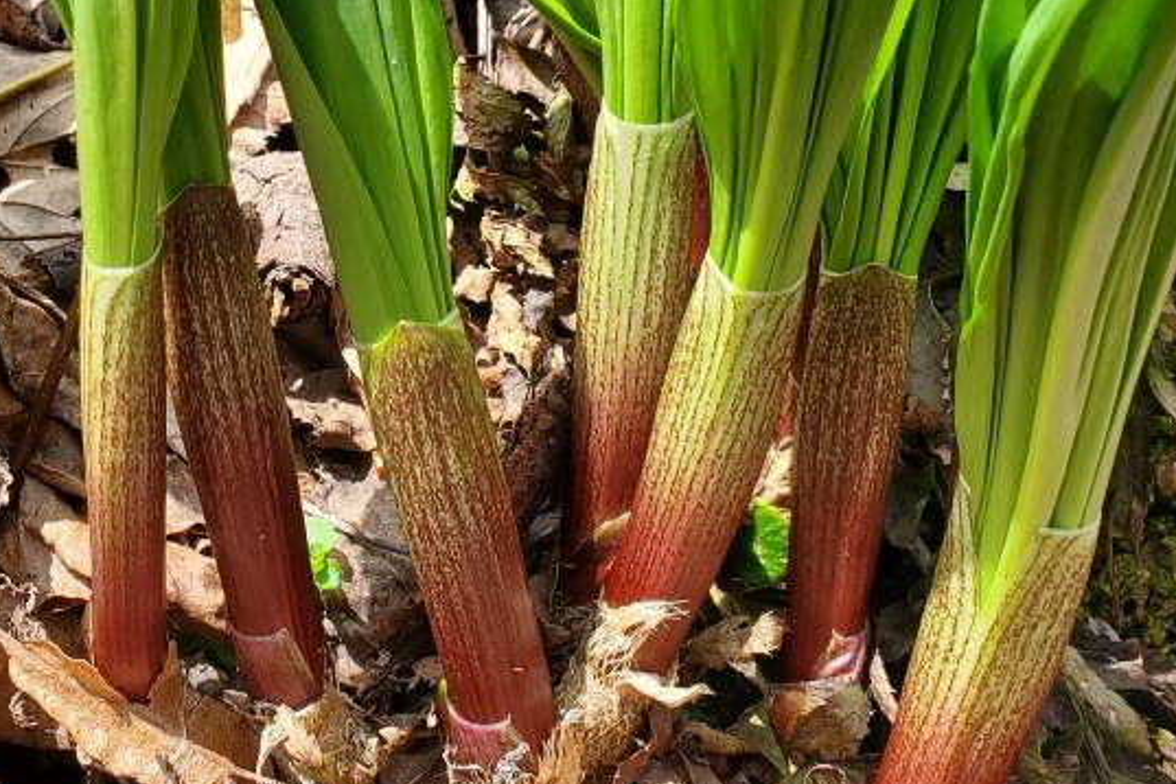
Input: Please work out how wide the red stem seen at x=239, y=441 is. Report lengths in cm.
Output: 1.2 centimeters or so.
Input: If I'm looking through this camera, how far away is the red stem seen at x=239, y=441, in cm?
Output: Roughly 29.4 centimeters.
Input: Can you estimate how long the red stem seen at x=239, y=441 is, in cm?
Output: Best guess, 6.4 centimeters.
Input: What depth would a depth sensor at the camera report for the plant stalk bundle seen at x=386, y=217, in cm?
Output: Roughly 27.6 centimeters from the viewpoint.
